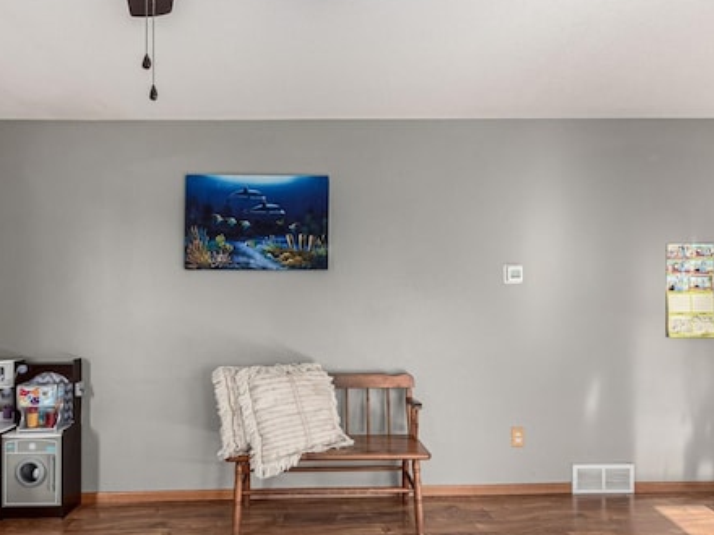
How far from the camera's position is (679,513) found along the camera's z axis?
3.35 meters

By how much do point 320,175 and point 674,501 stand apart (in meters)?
3.10

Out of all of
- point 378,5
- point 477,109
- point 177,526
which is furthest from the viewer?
point 477,109

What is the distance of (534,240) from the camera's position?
3766 millimetres

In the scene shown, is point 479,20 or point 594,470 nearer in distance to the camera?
point 479,20

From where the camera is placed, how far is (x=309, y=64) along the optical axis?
2.85 m

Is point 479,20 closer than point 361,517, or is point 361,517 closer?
point 479,20

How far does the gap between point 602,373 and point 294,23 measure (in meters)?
2.93

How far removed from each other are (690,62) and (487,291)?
165 centimetres

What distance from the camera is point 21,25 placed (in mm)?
2366

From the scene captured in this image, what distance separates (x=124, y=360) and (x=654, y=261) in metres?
3.61

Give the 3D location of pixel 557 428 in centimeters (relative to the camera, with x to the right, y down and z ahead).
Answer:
(133, 108, 368)

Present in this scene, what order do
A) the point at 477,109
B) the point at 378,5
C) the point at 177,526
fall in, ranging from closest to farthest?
the point at 378,5 < the point at 177,526 < the point at 477,109

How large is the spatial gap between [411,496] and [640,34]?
9.23 feet

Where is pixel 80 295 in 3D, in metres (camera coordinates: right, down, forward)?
(-1.82, 0.19, 3.49)

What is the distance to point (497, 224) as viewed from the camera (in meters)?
3.75

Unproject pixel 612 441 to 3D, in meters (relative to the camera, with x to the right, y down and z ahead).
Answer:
(1.70, 1.17, 3.70)

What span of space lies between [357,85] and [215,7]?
40.7 inches

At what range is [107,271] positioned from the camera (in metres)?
3.52

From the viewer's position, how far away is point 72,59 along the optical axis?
2.71 meters

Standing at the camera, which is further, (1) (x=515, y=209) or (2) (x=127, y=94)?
(1) (x=515, y=209)

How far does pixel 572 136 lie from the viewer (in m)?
3.82

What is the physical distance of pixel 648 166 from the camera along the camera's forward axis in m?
3.85
